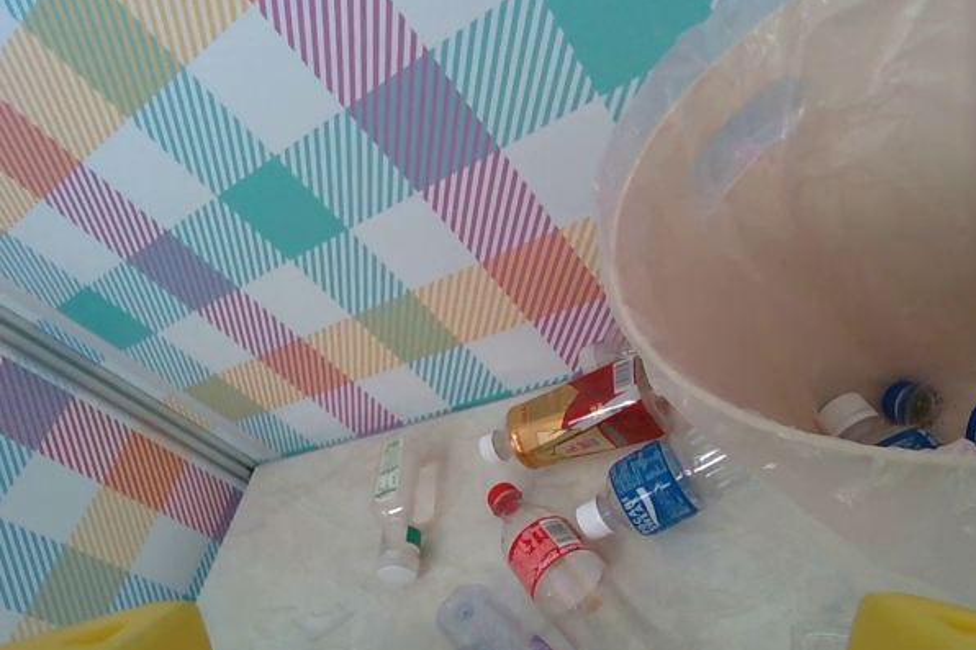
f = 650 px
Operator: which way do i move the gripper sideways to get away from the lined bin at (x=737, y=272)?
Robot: Left.
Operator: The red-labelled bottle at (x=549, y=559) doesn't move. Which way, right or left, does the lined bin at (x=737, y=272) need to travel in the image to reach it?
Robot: Left.
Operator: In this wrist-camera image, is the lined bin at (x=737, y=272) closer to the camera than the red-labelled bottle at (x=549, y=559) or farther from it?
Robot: Closer.
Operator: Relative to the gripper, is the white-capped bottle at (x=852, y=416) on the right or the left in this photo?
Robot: Right.
